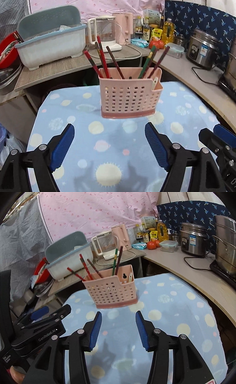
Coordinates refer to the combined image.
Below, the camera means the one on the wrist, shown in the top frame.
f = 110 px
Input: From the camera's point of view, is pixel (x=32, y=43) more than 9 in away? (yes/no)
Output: yes
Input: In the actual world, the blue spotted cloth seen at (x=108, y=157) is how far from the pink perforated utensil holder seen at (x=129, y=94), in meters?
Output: 0.174
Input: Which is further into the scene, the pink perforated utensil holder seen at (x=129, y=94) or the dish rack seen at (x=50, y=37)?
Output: dish rack
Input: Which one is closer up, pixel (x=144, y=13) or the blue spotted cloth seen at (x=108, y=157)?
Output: blue spotted cloth seen at (x=108, y=157)
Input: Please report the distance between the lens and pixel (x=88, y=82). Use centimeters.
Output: 77.4
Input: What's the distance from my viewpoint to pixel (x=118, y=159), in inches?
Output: 9.9
